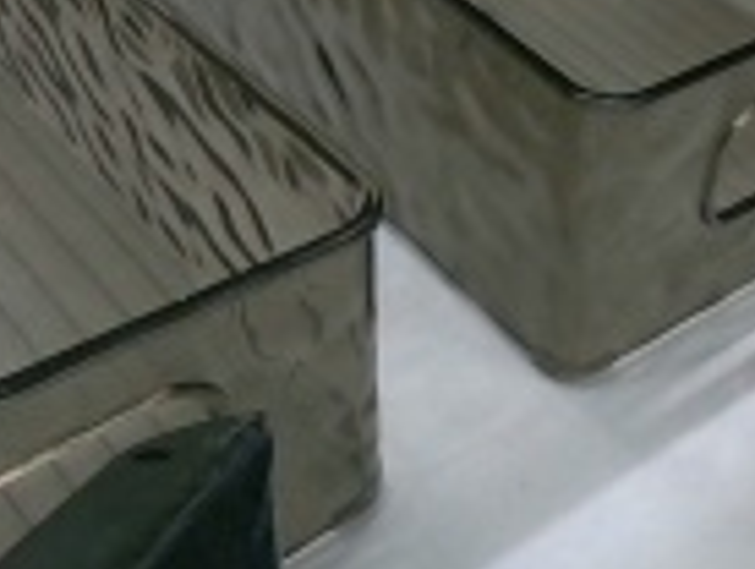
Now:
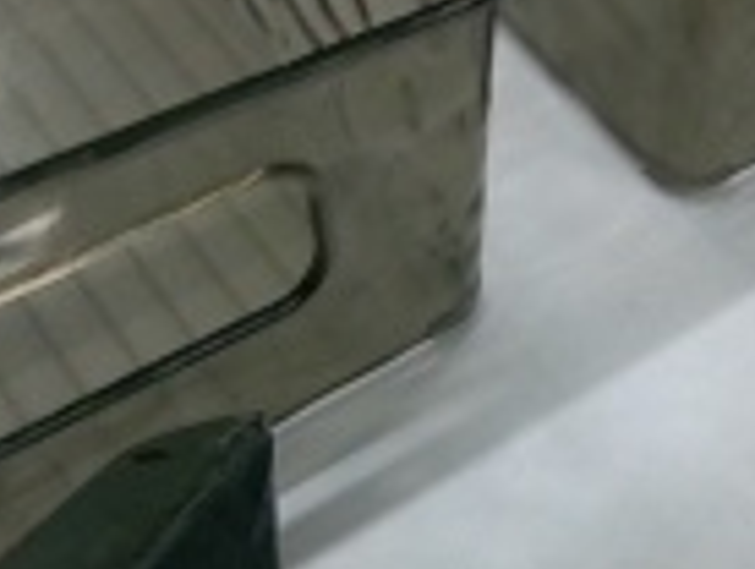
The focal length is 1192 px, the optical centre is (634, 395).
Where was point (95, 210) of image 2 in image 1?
[18, 433]
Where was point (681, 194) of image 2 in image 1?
[568, 381]
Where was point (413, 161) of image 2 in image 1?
[306, 371]
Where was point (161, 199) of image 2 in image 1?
[73, 421]
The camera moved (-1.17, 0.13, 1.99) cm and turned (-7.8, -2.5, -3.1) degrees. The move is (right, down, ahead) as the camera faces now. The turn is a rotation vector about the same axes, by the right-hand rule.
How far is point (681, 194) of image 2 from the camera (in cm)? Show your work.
In image 1: (568, 381)
Lens distortion: small
With the camera's turn undone = (568, 381) rotated by (7.8, 2.5, 3.1) degrees = (625, 215)
Disparity in x = 625 - 681 = -56 px
Pixels from centre = 625 - 634 = -9 px
Depth = (focal length · move right - pixels from centre · move ahead) / disparity = (1192 · (-1.17) - (-9) · 1.99) / (-56) = (-1394.64 - (-17.91)) / (-56) = -1376.73 / (-56) = 24.6 cm
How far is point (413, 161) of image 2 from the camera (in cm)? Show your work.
In image 1: (306, 371)
Lens distortion: small
With the camera's turn undone = (306, 371) rotated by (7.8, 2.5, 3.1) degrees = (364, 192)
Disparity in x = 364 - 413 = -49 px
Pixels from centre = 364 - 634 = -270 px
Depth = (focal length · move right - pixels from centre · move ahead) / disparity = (1192 · (-1.17) - (-270) · 1.99) / (-49) = (-1394.64 - (-537.3)) / (-49) = -857.34 / (-49) = 17.5 cm
